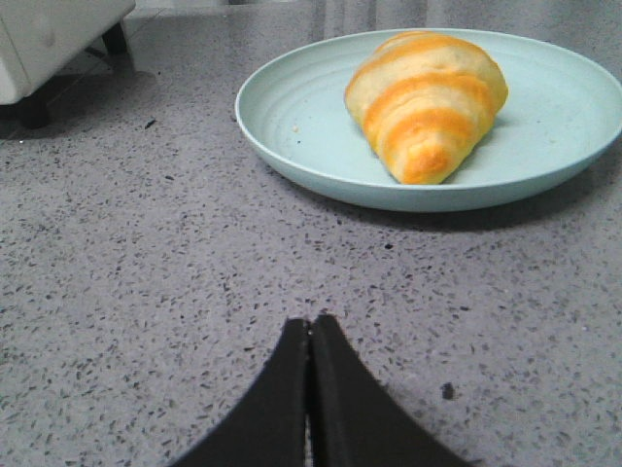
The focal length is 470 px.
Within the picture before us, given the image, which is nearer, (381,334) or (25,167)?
(381,334)

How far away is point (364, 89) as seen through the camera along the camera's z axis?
25.0cm

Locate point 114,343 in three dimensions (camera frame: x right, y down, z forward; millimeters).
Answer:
(-72, 43, 172)

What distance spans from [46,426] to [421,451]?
13.4 cm

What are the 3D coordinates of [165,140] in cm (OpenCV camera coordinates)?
(-9.2, -5.1, 29.6)

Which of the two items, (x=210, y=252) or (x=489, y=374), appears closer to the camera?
(x=489, y=374)

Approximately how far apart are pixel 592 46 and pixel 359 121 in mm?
230

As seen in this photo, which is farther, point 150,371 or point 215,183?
point 215,183

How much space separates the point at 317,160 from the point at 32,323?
151mm

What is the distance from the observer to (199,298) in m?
0.187

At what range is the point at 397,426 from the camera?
70mm

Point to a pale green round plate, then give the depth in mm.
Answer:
(293,127), 287 mm

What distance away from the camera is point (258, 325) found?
6.85 inches

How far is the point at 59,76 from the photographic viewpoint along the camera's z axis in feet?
1.301

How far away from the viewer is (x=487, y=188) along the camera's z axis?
0.608 feet

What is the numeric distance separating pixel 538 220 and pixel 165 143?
212 millimetres

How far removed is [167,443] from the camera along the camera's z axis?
0.465 ft

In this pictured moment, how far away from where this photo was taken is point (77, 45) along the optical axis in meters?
0.340
